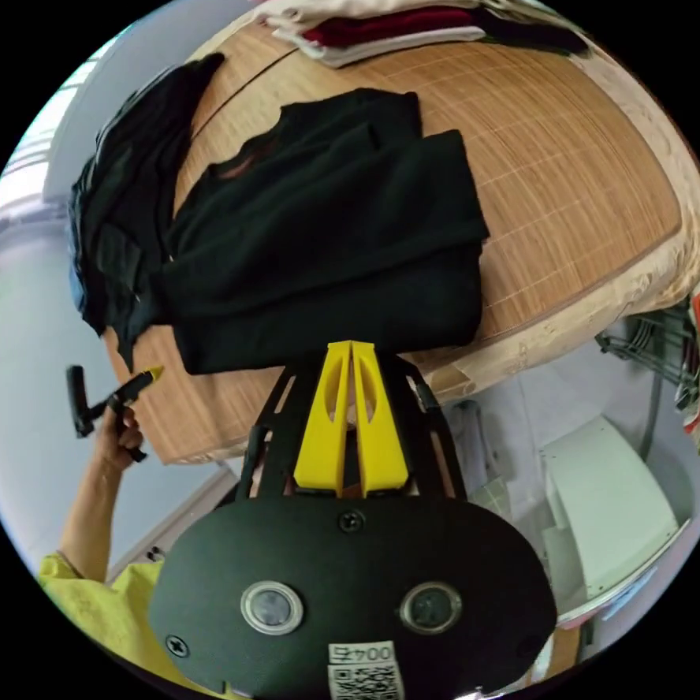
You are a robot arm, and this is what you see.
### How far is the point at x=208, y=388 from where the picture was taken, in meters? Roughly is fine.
0.45

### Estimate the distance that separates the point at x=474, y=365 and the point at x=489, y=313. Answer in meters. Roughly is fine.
0.07

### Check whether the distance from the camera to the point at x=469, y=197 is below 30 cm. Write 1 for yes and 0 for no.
1

